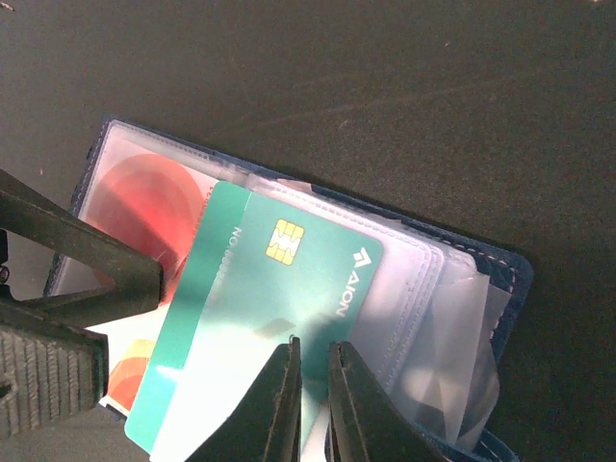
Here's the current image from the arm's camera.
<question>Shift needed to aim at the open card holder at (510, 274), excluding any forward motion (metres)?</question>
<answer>right 0.046; up 0.024</answer>
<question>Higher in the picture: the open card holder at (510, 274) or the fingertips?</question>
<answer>the open card holder at (510, 274)</answer>
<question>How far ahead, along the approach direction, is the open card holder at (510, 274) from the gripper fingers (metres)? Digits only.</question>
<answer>0.005</answer>
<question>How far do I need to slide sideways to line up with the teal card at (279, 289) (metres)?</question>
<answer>left 0.010</answer>
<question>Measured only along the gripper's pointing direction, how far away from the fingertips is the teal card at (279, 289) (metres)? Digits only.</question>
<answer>0.016</answer>
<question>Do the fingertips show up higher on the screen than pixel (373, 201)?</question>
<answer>no</answer>
